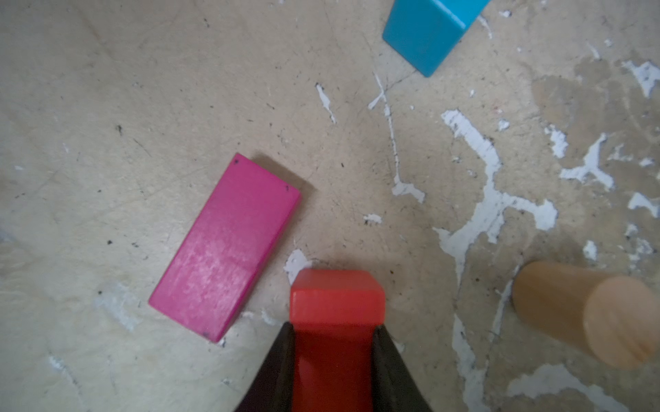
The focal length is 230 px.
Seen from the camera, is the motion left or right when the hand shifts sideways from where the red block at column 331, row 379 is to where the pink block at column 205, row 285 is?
left
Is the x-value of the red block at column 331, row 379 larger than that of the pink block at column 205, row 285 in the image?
yes
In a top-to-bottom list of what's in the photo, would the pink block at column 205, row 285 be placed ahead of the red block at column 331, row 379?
yes
